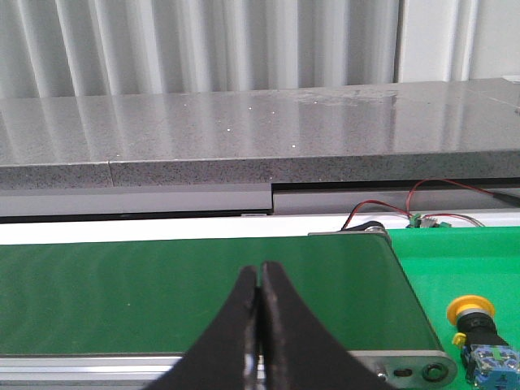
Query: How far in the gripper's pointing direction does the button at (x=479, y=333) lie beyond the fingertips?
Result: 16.2 centimetres more.
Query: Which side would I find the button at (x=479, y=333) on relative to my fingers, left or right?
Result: Should be right.
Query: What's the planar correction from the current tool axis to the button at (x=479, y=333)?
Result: Move the gripper 17.2 centimetres right and 15.1 centimetres down.
